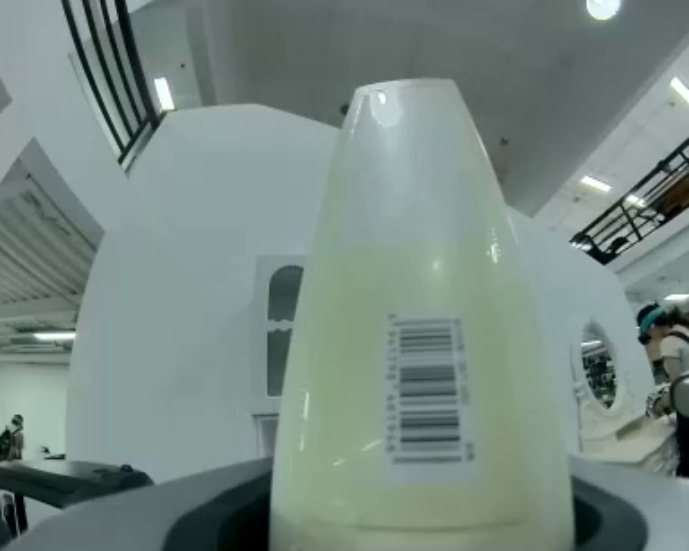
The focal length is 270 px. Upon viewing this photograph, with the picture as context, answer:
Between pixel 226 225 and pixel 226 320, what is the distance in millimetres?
587

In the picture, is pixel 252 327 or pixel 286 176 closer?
pixel 252 327

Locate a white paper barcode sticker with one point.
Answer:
(427, 390)

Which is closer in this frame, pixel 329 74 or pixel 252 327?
pixel 252 327

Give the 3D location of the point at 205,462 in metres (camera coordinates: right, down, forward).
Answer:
(-0.531, 0.640, 0.818)

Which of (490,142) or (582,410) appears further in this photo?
(490,142)

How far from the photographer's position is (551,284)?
1519 millimetres

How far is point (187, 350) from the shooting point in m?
1.04

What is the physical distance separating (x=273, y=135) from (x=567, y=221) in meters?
6.07

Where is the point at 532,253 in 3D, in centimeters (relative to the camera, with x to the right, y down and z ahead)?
(131.1, -19.0, 163.8)

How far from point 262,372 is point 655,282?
503.2cm

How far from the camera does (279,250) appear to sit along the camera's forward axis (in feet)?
4.66

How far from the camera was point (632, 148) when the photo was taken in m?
3.05

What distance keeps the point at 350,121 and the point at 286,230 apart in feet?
4.63

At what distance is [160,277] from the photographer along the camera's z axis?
49.59 inches

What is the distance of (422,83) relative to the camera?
14.1 cm

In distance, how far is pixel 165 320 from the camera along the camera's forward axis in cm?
112.5

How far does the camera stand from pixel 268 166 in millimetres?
1777
